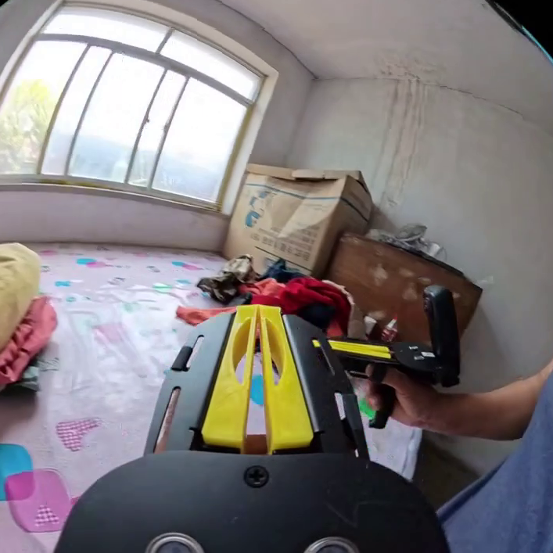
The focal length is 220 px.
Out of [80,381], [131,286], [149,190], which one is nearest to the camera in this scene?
[80,381]

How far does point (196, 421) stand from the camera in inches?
2.24

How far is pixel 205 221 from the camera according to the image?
207.3 centimetres

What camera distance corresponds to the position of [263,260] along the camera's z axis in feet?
5.807

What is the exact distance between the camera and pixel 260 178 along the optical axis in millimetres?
2006

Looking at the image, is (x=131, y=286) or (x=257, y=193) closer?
(x=131, y=286)

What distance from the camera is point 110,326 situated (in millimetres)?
586

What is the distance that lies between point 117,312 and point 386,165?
236.4 centimetres

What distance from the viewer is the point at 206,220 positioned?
207.5cm

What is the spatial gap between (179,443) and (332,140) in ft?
8.972

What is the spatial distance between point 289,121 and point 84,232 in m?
2.425

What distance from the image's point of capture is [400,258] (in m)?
1.260

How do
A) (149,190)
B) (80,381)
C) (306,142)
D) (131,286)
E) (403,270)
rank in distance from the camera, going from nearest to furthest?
1. (80,381)
2. (131,286)
3. (403,270)
4. (149,190)
5. (306,142)

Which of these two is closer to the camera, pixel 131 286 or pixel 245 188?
pixel 131 286

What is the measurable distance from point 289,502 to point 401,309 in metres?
1.432

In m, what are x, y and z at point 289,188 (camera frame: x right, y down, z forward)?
(0.116, -0.749, 1.813)

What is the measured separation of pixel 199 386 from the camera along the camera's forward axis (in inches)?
2.72

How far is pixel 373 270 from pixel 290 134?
2005 mm

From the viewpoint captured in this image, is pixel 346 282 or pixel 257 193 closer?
pixel 346 282

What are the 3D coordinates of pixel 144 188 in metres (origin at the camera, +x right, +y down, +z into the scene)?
(-1.154, -0.834, 1.695)

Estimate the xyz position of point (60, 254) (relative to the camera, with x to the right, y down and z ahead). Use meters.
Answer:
(-1.340, -0.201, 0.963)

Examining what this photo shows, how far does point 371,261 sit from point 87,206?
6.755ft

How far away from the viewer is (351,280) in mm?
1441
